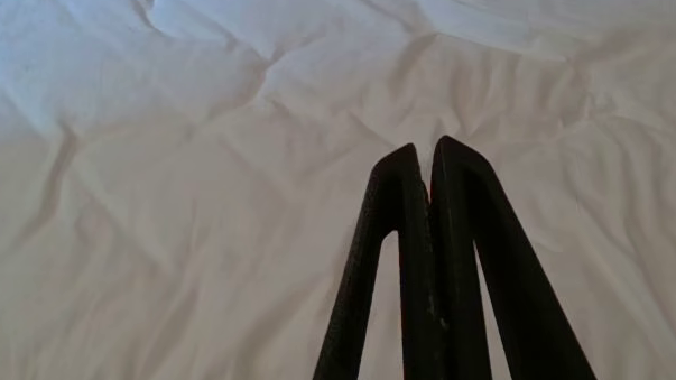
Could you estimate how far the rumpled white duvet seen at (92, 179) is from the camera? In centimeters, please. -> 57.8 cm.
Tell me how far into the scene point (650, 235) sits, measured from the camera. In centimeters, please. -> That's 50.9 cm.
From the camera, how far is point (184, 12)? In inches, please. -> 30.4 in from the camera.
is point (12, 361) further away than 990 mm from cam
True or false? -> False.
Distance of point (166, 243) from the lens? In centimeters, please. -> Its depth is about 52.5 cm.
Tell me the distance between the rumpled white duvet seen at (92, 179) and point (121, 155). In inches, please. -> Somewhere around 1.3 in.
